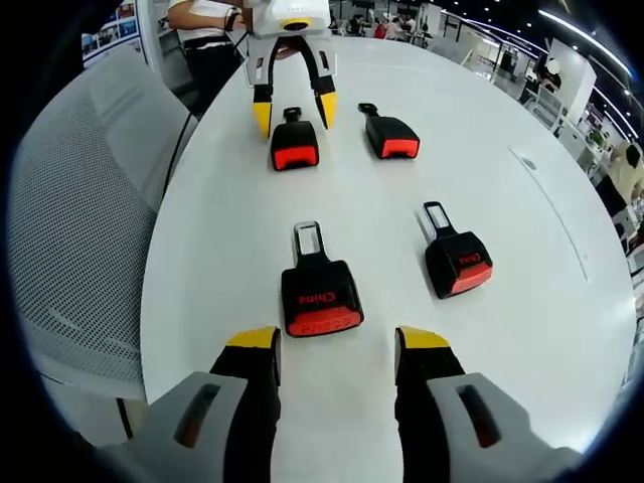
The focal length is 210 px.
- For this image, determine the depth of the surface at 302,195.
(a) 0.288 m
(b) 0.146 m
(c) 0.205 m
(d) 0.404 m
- (c) 0.205 m
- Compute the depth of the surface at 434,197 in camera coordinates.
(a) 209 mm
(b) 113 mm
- (a) 209 mm
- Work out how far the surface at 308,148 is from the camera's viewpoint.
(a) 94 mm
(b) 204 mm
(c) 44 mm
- (b) 204 mm
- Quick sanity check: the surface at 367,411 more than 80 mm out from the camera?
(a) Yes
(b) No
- (a) Yes
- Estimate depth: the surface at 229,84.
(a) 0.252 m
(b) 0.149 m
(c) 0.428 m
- (c) 0.428 m
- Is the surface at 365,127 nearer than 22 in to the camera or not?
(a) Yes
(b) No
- (a) Yes
